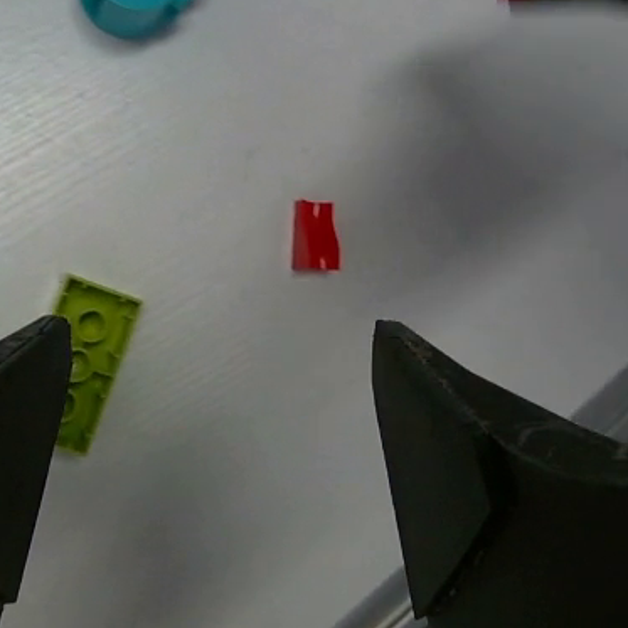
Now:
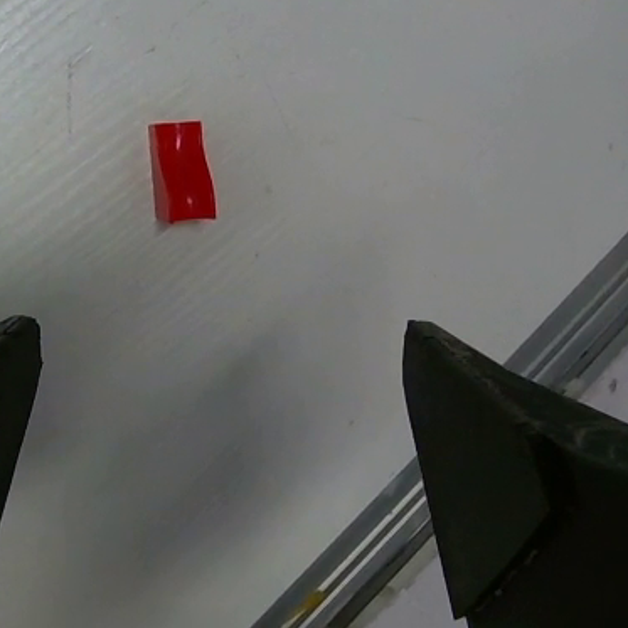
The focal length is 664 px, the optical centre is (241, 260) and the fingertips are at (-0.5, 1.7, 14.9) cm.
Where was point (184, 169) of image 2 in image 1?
[317, 234]
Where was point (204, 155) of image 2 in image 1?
[333, 227]
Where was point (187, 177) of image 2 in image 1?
[319, 240]
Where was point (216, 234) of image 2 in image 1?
[337, 284]
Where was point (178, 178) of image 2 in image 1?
[312, 239]
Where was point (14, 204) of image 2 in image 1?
[197, 241]
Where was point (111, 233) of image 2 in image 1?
[260, 272]
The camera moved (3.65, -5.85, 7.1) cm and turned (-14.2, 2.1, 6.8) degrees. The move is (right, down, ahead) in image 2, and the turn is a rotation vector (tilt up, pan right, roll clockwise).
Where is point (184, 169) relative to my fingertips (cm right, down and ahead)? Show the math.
Same point in image 1: (317, 234)
Lens distortion: small
Without the rotation = (317, 234) rotated by (14.2, -2.1, -6.8) degrees = (281, 57)
Parallax in y = 57 - 169 = -112 px
Pixels from centre = 57 - 260 = -203 px
Depth = (focal length * move down - pixels from centre * move ahead) / parallax = (664 * (-5.85) - (-203) * 7.1) / (-112) = (-3884.4 - (-1441.3)) / (-112) = -2443.1 / (-112) = 21.8 cm
Right of the camera = (x - centre x) * depth / focal length = (184 - 241) * 21.8 / 664 = -1.9 cm
Down from the camera = (y - centre y) * depth / focal length = (169 - 260) * 21.8 / 664 = -3.0 cm
Offset = (right, down, depth) - fingertips = (-1.9, -3.0, 21.8) - (-0.5, 1.7, 14.9) = (-1.4, -4.7, 6.9) cm
Would the fingertips close on that exact spot? no
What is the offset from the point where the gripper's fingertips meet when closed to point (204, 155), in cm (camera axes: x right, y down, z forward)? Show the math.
Same point in image 1: (333, 227)
Lens distortion: small
Without the rotation = (333, 227) rotated by (14.2, -2.1, -6.8) degrees = (297, 47)
Parallax in y = 47 - 155 = -108 px
Pixels from centre = 47 - 260 = -213 px
Depth = (focal length * move down - pixels from centre * move ahead) / parallax = (664 * (-5.85) - (-213) * 7.1) / (-108) = (-3884.4 - (-1512.3)) / (-108) = -2372.1 / (-108) = 22.0 cm
Right of the camera = (x - centre x) * depth / focal length = (204 - 241) * 22.0 / 664 = -1.2 cm
Down from the camera = (y - centre y) * depth / focal length = (155 - 260) * 22.0 / 664 = -3.5 cm
Offset = (right, down, depth) - fingertips = (-1.2, -3.5, 22.0) - (-0.5, 1.7, 14.9) = (-0.7, -5.2, 7.1) cm
Would the fingertips close on that exact spot? no
